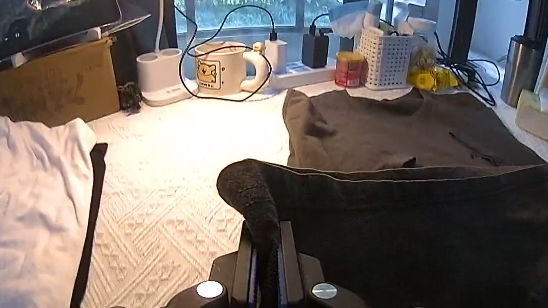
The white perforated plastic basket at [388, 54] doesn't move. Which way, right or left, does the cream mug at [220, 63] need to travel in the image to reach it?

right

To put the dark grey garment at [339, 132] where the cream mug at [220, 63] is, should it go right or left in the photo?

left

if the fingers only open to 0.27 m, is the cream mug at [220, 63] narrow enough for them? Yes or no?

yes

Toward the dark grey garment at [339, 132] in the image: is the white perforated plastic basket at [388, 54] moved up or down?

down

